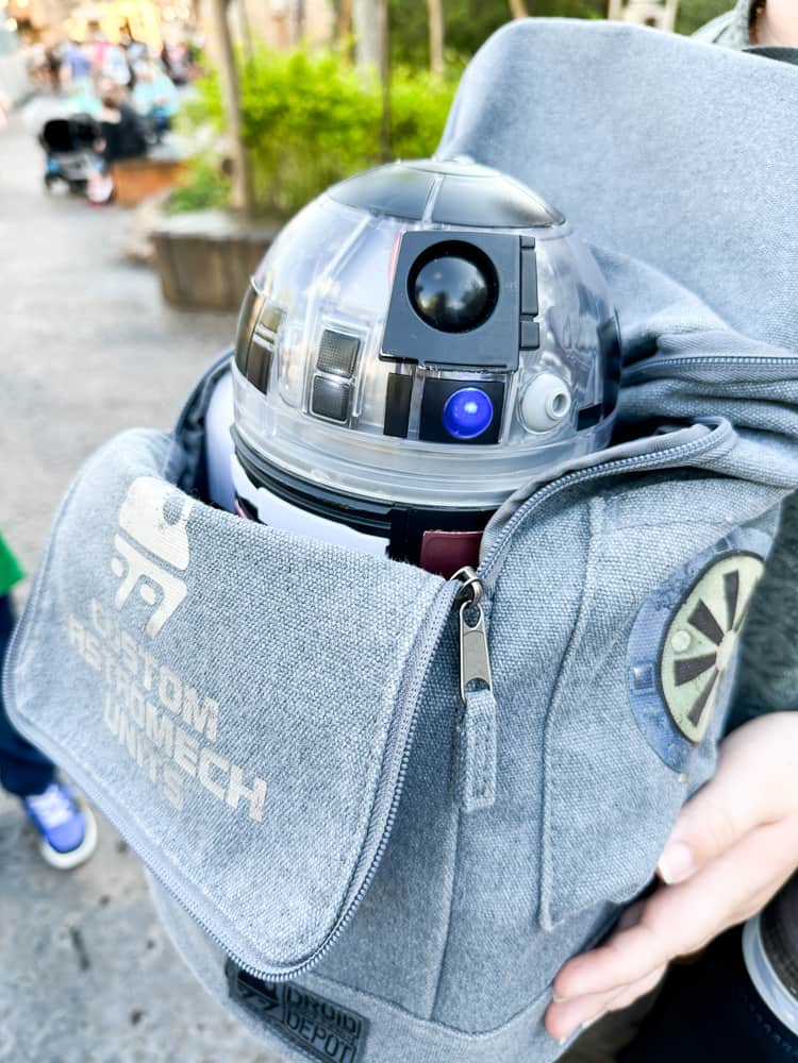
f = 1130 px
Query: Let me know whether the silver zipper pull at pixel column 471, row 633 is farther from the camera than 70 centimetres.
Result: no
Query: From this vantage point, how far off is the clear droid dome at pixel column 426, row 342?
Result: approximately 45.7 centimetres
Query: Estimate the distance from the camera to the point at column 302, row 882.
Result: approximately 44.4 centimetres
